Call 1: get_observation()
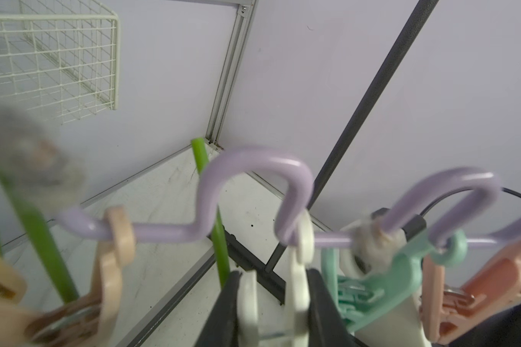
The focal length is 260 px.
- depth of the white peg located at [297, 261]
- 8.6 cm
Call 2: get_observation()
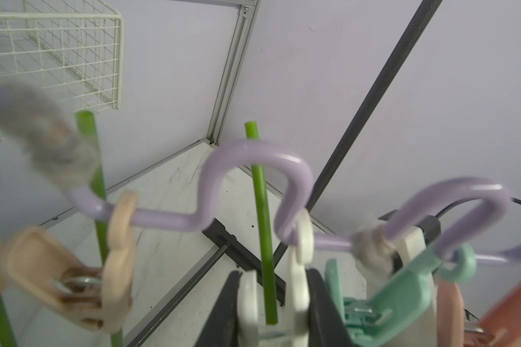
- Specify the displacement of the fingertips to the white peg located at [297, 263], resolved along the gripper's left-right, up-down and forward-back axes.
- right 0.7 cm, then up 1.4 cm, then back 0.2 cm
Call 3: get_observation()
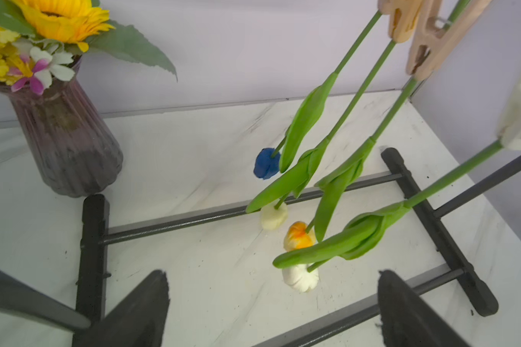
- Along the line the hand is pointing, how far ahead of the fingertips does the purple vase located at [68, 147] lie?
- 22.2 cm
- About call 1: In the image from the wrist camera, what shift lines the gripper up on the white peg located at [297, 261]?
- right 0.7 cm, then up 1.5 cm
